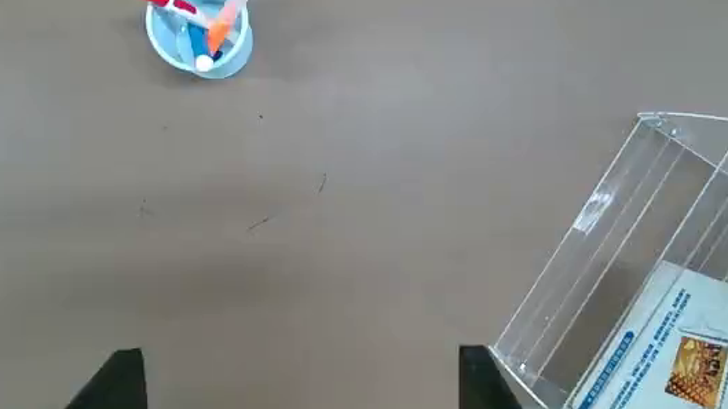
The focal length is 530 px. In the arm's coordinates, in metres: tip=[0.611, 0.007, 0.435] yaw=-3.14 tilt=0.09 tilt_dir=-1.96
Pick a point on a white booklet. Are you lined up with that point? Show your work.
White booklet: at (684, 373)
Where the gripper would land: (317, 199)
Gap right in the picture ≈ 0.307 m
Gap up in the picture ≈ -0.133 m
Picture right, in the arm's axes = (cos(yaw), sin(yaw)) = (cos(-3.14), sin(-3.14)) = (-1.000, -0.002)
Picture up, in the arm's axes = (-sin(yaw), cos(yaw)) = (0.002, -1.000)
Move = gap right × picture right + gap up × picture up = 0.307 × (-1.000, -0.002) + (-0.133) × (0.002, -1.000) = (-0.307, 0.132) m
Target = tip + move = (0.611, 0.007) + (-0.307, 0.132) = (0.304, 0.139) m
Distance to move = √((-0.307)² + 0.132²) = 0.334 m
Lined up (within 0.02 m)? 0.334 ≥ 0.02, so no
